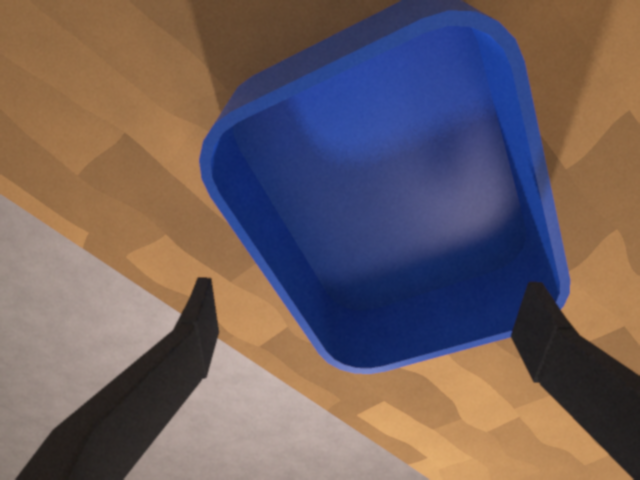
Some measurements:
(1) How distant is the tray located at (393, 185) from the spot at pixel (101, 351)? Tell me briefly.
Solution: Around 124.1 cm, point to point.
(2) How distant is the spot at pixel (432, 334) from the spot at pixel (309, 118)? Tell me briefly.
Solution: Around 10.8 cm.
(3) Estimate the camera's range to the tray located at (393, 185). Tell me briefly.
Solution: Looks like 18.9 cm.
(4) Measure the straight-line distance from the spot at pixel (309, 163) to the spot at pixel (221, 166). Tell me briefly.
Solution: ~4.1 cm
(5) From where the camera is, is the spot at pixel (221, 166) the more distant one compared to the spot at pixel (432, 334)? True or false?
Solution: false
(6) From the spot at pixel (71, 98), how far is the spot at pixel (497, 11)? Tell me briefly.
Solution: Best guess: 16.2 cm.
(7) Find the depth of the spot at pixel (309, 163). Tell me briefly.
Solution: It's 18.4 cm away.
